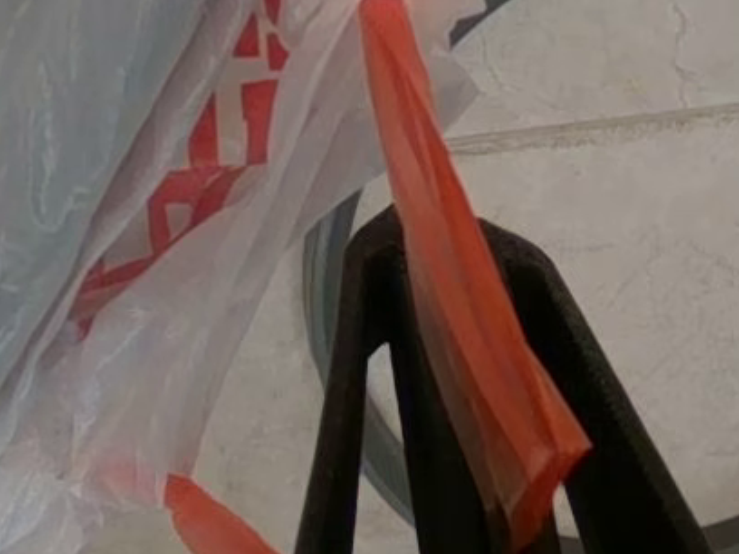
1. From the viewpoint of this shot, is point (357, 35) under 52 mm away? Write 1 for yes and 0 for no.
0
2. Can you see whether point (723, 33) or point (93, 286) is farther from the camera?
point (723, 33)
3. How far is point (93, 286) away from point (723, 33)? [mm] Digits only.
327
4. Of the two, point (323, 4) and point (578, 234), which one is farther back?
point (578, 234)
